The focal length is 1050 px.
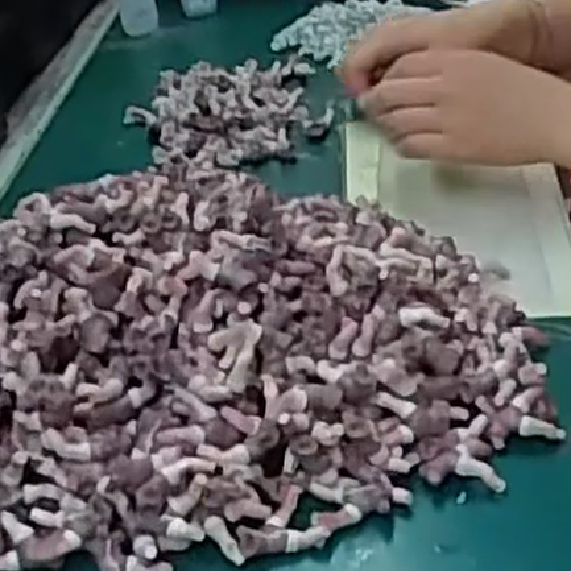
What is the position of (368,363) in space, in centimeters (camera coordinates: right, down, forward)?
(4.0, 3.8, 50.5)

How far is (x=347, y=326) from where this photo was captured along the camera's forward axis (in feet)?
1.67

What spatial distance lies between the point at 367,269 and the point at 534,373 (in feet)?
0.33

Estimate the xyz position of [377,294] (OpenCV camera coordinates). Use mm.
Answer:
(47, 5, 526)

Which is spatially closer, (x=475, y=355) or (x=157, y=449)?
(x=157, y=449)

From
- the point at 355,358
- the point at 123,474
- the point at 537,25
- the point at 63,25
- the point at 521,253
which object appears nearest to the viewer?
the point at 123,474

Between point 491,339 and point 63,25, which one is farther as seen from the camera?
point 63,25

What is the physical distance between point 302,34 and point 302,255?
17.56 inches

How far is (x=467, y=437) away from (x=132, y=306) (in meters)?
0.17

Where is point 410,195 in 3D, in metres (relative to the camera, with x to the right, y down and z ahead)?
(0.085, -0.060, 0.702)

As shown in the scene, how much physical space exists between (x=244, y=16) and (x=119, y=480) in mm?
690

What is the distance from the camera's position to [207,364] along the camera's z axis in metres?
0.49

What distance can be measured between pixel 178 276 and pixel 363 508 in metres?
0.14

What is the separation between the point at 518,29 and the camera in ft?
2.58

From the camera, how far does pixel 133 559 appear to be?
449mm

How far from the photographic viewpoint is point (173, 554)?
0.45 meters

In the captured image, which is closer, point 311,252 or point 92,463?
point 92,463

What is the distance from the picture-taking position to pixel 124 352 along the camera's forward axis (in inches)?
20.01

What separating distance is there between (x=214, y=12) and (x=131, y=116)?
270mm

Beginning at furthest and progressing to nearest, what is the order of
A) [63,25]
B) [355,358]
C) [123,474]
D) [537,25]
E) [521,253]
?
[63,25] > [537,25] > [521,253] > [355,358] > [123,474]

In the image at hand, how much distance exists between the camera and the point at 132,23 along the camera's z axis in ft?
3.25

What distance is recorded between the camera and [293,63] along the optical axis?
888mm

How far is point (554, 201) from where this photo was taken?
670 mm
